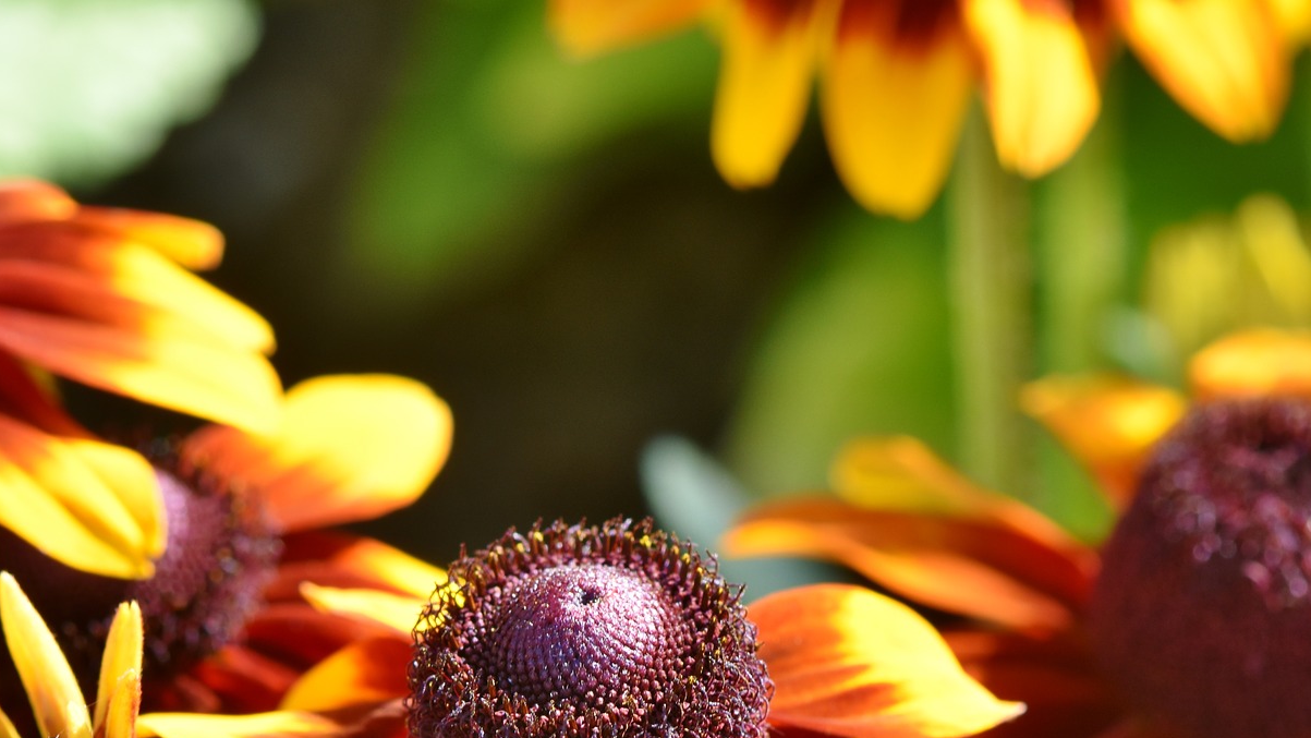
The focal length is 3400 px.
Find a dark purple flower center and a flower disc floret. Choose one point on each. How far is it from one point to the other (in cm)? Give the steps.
Dark purple flower center: at (1254, 584), depth ≈ 23.1 cm
Flower disc floret: at (586, 696), depth ≈ 19.7 cm
Gap in the image plane ≈ 4.6 cm
Depth gap = 23.1 - 19.7 = 3.4 cm
Straight-line distance = √(gap in the image plane² + depth gap²) = √(4.6² + 3.4²) = 5.7 cm
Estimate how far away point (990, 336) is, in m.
0.293
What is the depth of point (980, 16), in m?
0.246
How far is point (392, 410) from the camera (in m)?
0.252
